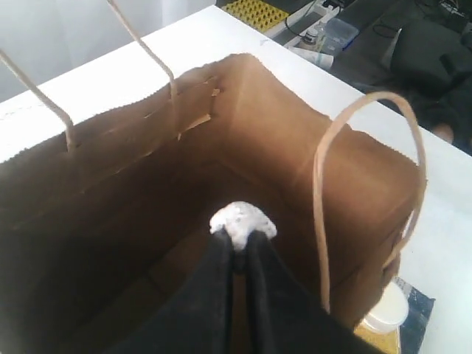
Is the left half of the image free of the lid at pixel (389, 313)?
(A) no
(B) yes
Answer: B
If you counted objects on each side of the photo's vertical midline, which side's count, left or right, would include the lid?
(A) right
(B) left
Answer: A
